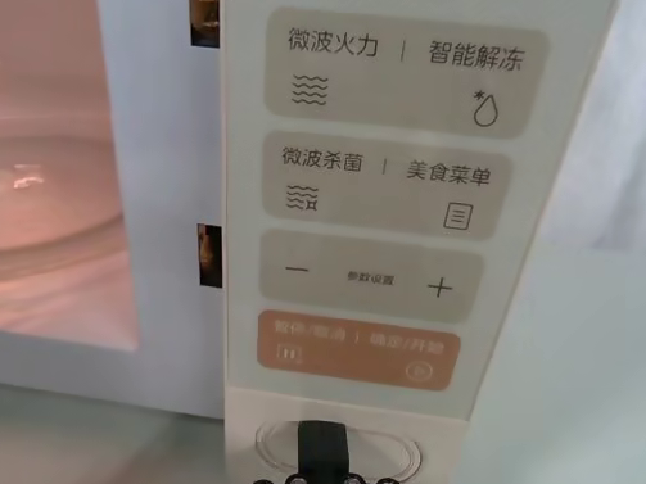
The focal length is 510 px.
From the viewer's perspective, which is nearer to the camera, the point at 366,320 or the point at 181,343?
the point at 366,320

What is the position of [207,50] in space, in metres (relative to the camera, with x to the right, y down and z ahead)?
(-0.026, -0.043, 0.114)

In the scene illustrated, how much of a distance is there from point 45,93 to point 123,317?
0.936ft

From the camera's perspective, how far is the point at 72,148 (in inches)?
14.28

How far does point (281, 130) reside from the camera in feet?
0.390

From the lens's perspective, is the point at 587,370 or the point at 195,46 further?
the point at 587,370

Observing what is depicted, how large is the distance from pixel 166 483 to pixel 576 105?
19.3 cm

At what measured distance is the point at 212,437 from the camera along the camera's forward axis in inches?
8.60

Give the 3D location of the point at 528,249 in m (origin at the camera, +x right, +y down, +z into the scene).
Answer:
(0.051, 0.002, 0.129)

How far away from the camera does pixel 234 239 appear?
13.4 cm

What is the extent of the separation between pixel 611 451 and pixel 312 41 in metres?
0.236

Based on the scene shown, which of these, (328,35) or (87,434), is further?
(87,434)

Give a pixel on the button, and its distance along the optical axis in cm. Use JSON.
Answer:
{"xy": [382, 453], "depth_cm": 17.1}

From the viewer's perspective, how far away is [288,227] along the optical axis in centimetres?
13.1

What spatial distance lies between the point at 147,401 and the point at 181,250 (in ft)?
0.316

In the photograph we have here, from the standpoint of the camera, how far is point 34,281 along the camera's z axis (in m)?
0.230

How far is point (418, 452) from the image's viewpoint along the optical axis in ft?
0.556

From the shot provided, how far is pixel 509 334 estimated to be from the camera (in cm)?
30.7
